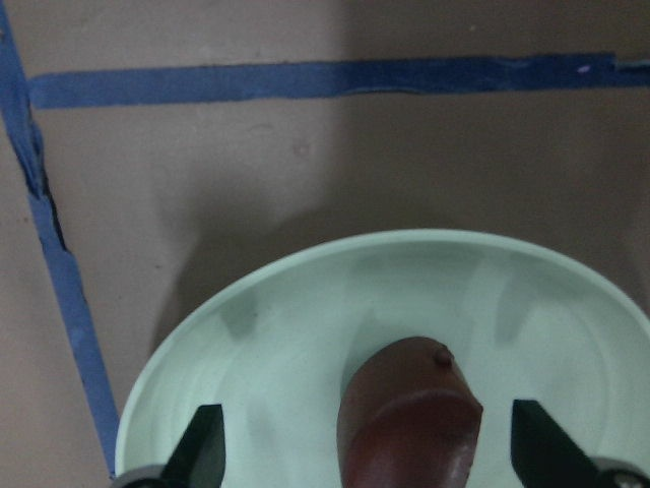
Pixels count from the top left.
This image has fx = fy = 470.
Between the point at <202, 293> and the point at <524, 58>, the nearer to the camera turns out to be the point at <524, 58>.
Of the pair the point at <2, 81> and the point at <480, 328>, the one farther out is the point at <480, 328>.
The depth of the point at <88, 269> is 6 inches.
